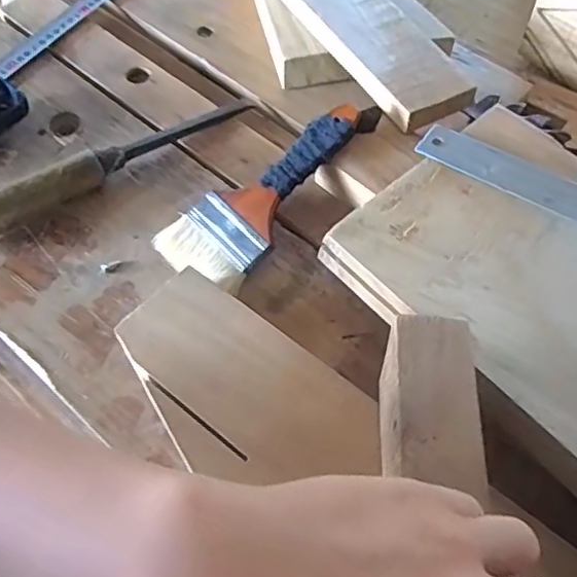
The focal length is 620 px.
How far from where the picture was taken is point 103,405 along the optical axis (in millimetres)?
416

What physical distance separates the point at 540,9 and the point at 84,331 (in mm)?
505

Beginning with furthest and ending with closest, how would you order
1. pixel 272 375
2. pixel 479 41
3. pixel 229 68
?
pixel 479 41 → pixel 229 68 → pixel 272 375

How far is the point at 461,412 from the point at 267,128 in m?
0.354

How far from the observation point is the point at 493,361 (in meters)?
0.351

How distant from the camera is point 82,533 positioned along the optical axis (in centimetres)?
19.9

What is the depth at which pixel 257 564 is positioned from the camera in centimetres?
18.8

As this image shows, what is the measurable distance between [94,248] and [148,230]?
43mm

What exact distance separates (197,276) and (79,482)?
0.231 m

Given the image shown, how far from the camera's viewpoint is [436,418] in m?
0.279

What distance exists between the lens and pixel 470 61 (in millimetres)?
602

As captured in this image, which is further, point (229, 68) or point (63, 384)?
point (229, 68)

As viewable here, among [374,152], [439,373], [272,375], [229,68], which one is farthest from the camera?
[229,68]

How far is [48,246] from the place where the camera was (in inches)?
18.91

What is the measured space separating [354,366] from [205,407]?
0.110 meters

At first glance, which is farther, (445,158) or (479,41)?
(479,41)

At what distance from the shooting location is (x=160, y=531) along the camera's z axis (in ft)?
0.631

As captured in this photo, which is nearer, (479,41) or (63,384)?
(63,384)

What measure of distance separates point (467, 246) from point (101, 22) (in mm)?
462

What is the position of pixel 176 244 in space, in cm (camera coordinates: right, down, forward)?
(-8.5, -3.4, 47.0)

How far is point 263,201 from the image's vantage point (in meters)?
0.465

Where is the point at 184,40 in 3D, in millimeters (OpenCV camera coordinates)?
(-104, -248, 612)

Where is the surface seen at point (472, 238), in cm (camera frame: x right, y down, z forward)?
(12.0, -3.3, 39.8)
